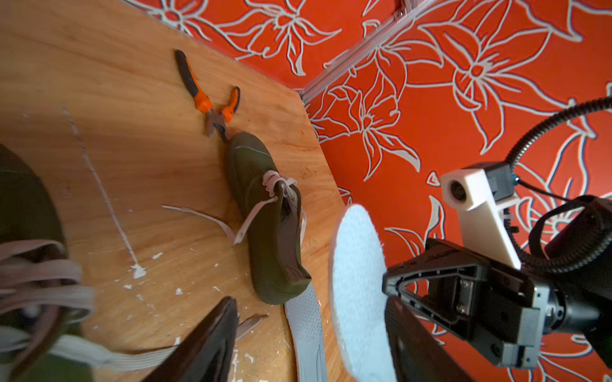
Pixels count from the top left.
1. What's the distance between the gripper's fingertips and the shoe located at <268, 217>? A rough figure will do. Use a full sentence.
Measured from the fingertips, the shoe located at <268, 217> is 20 centimeters away.
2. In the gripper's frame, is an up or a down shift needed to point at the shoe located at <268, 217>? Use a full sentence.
For pointing at the shoe located at <268, 217>, the required vertical shift in the gripper frame is down.
